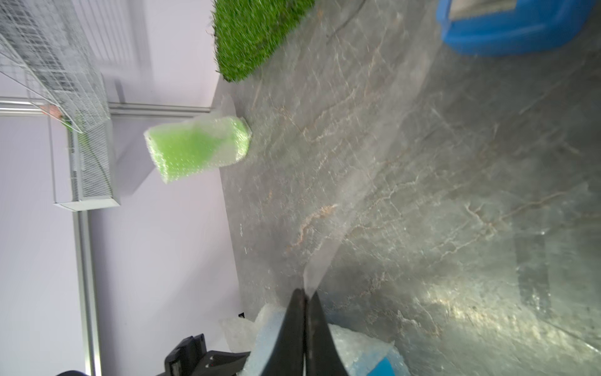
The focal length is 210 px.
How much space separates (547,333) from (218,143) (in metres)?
0.456

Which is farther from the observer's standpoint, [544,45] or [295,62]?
[295,62]

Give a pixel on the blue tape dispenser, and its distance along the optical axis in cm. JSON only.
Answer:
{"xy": [507, 29], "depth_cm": 9.4}

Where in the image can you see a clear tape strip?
(345,208)

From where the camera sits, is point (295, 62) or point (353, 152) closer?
point (353, 152)

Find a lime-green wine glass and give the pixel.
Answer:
(194, 148)

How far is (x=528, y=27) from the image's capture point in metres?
0.091

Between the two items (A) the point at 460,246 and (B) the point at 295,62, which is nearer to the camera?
(A) the point at 460,246

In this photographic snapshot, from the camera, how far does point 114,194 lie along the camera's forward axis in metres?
0.557

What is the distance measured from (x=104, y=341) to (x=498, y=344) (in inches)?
33.66

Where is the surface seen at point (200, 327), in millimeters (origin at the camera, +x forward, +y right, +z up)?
(682, -329, -437)

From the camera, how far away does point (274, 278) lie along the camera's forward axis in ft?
1.433

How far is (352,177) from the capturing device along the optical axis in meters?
0.222

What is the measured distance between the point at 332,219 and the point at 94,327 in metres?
0.719

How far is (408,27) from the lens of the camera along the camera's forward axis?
0.519 ft

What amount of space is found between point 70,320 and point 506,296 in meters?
0.873

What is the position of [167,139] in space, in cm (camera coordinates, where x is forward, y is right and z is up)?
(36.3, -23.2, 6.9)

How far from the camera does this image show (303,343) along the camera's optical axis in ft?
0.242

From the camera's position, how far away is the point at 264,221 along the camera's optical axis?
0.442m

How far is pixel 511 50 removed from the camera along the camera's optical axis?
0.109m
